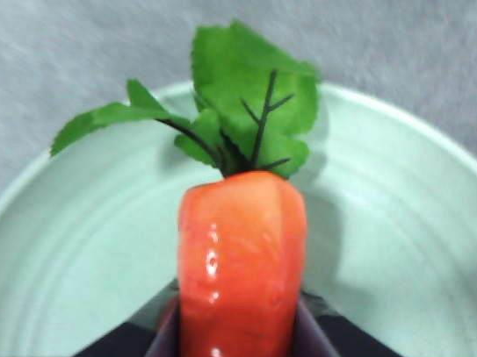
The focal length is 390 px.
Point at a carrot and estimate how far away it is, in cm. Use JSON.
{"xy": [242, 223], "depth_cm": 10.0}
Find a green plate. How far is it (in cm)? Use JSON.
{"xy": [410, 218], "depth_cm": 13.7}
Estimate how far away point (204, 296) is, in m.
0.10
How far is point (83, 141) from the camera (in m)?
0.15
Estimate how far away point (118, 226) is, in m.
0.16
